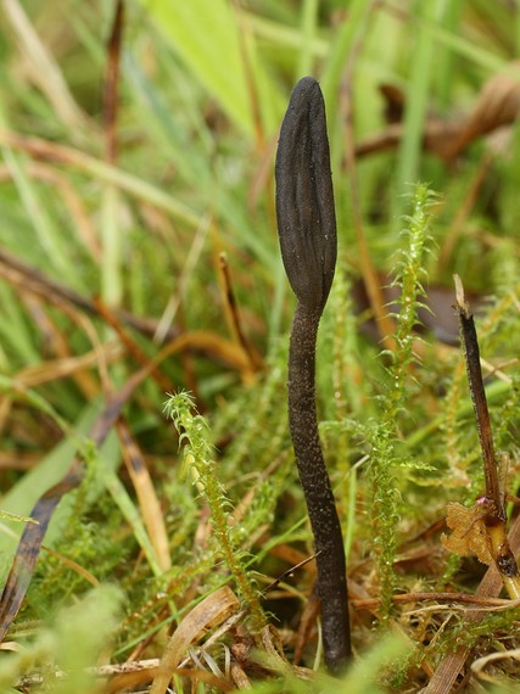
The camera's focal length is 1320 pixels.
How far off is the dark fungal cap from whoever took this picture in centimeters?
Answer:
Roughly 12.1 centimetres.
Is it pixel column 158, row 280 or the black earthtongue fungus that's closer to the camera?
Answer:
The black earthtongue fungus.
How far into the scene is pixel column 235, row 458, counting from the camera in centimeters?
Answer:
Roughly 17.0 centimetres.
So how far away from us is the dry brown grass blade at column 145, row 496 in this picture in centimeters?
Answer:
Roughly 16.5 centimetres.
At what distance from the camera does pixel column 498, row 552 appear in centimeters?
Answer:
Roughly 13.0 centimetres.
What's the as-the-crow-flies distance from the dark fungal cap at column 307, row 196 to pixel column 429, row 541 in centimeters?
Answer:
Roughly 4.8 centimetres.
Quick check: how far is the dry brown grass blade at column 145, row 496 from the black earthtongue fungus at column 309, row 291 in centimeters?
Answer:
Roughly 5.1 centimetres.
